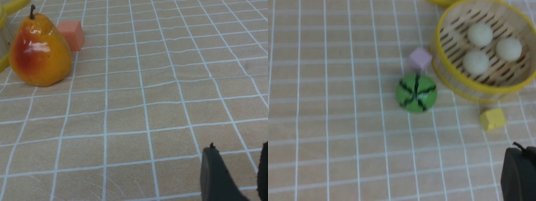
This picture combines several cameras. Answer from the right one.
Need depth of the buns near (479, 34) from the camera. approx. 21.0 inches
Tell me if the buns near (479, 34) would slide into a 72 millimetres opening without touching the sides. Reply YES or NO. YES
